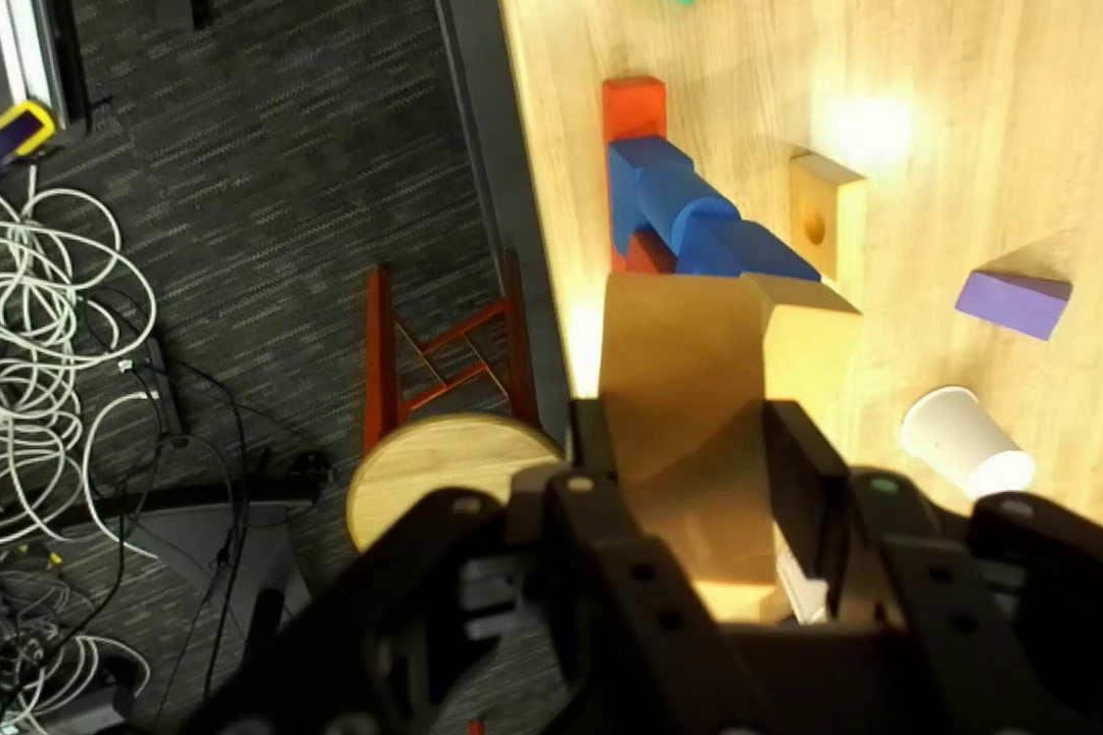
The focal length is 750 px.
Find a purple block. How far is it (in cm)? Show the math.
Pixel: (1018, 302)
Endpoints: (1003, 326), (1021, 276)
Size in the image = √((1021 - 1003)² + (326 - 276)²) = 53 px
Physical size ≈ 4.4 cm
Depth = focal length × physical size / size in the image = 750 × 4.4 / 53 = 62.3 cm
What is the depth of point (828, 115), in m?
0.560
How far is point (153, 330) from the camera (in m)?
1.530
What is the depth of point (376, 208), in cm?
149.4
